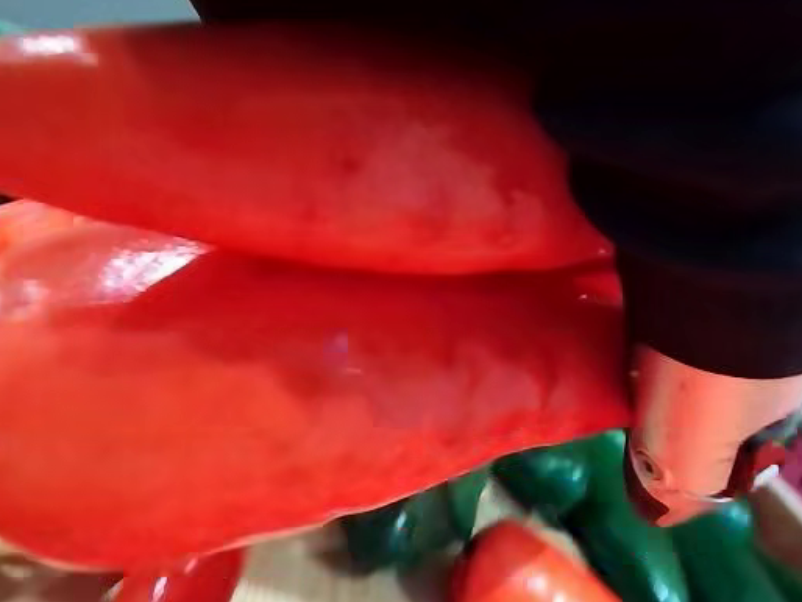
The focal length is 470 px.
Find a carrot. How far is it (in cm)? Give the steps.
Position in the image: (303, 142)
Endpoints: (253, 253), (281, 26)
Apparent size = sqrt((281 - 253)**2 + (253 - 26)**2) = 229 px
Actual size ~ 3.2 cm
Distance = focal length * actual size / apparent size = 470 * 3.2 / 229 = 6.6 cm
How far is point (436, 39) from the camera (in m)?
0.069
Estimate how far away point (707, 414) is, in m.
0.086
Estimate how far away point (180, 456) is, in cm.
7.4
